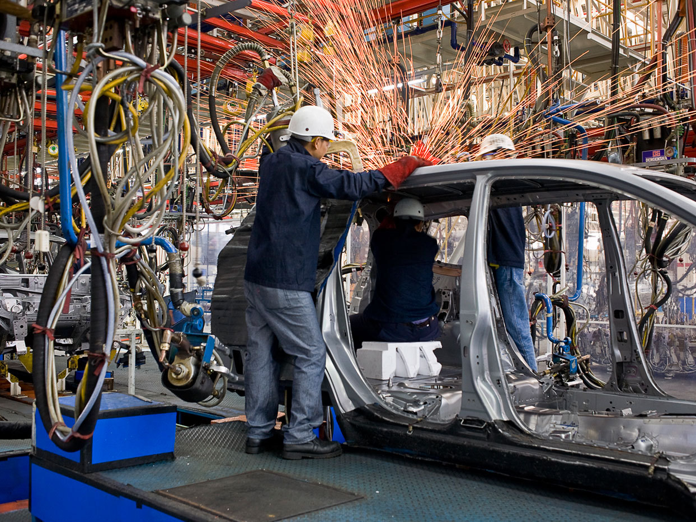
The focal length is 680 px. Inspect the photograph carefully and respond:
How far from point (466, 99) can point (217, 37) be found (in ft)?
9.68

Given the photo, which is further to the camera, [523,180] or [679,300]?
[679,300]

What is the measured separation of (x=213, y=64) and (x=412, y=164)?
553 centimetres

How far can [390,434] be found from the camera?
3.51 meters

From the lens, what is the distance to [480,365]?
3.18 meters

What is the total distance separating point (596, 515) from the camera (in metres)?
2.71

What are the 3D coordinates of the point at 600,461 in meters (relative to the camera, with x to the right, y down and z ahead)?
(1.02, 0.81, 2.75)

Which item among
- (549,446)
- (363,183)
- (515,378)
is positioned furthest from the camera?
(515,378)

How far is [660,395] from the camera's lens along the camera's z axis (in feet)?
12.7

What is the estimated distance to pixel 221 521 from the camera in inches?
107

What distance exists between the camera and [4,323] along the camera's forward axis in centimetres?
752

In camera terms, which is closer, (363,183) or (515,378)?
(363,183)

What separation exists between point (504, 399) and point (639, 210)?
6175mm

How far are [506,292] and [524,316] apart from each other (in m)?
0.22

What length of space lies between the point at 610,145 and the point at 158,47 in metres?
4.48

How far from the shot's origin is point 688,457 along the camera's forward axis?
2.57 m

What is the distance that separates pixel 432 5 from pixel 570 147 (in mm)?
2003

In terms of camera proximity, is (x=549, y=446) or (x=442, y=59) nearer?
(x=549, y=446)

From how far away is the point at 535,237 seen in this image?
7.68m

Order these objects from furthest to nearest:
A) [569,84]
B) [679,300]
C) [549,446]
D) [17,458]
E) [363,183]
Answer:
[679,300], [569,84], [17,458], [363,183], [549,446]

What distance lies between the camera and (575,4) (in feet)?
25.4

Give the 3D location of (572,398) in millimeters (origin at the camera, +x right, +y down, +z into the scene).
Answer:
(1376, 842, 4190)

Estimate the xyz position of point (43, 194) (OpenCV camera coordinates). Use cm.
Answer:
(-139, -30, 313)
